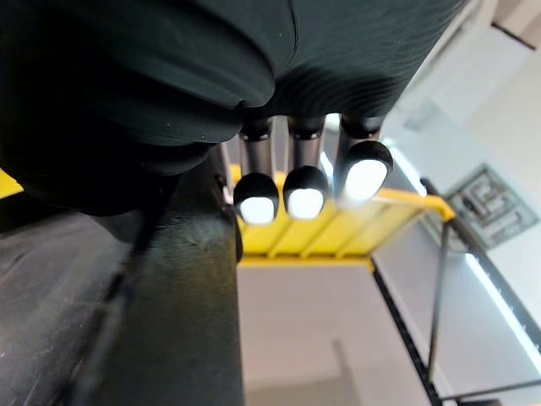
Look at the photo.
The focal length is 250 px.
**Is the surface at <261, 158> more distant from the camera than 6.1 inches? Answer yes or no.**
No

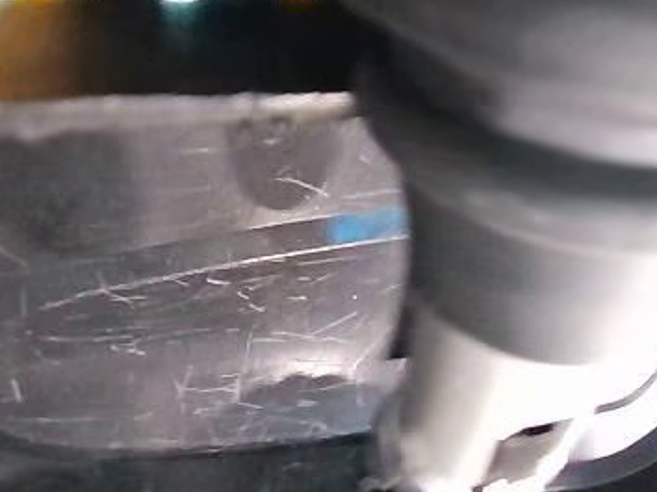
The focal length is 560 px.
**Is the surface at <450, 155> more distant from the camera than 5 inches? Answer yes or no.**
No

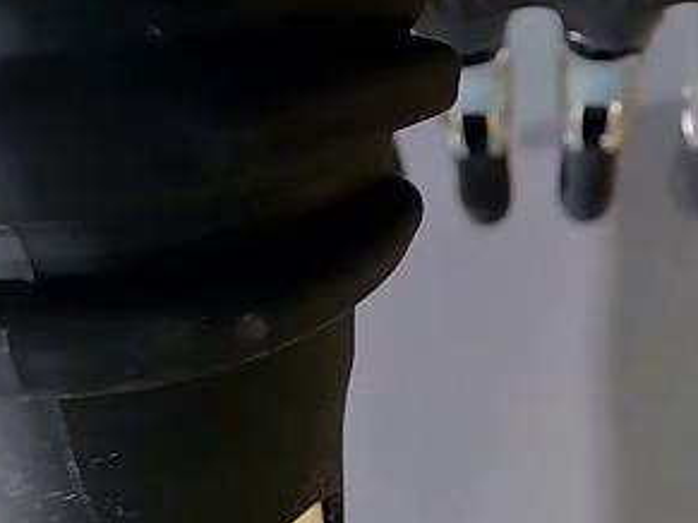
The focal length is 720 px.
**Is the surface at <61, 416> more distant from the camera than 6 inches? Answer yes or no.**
No

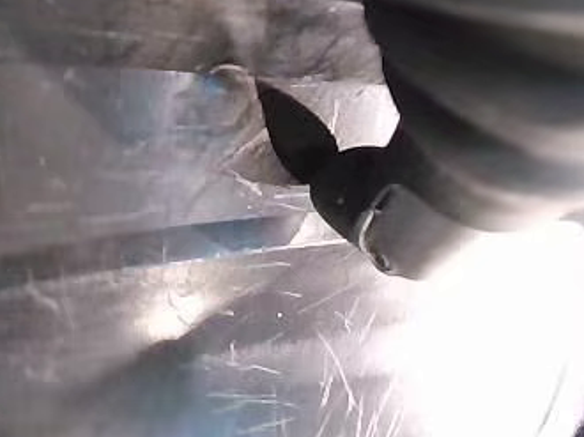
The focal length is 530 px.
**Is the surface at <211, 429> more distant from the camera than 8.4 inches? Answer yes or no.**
No

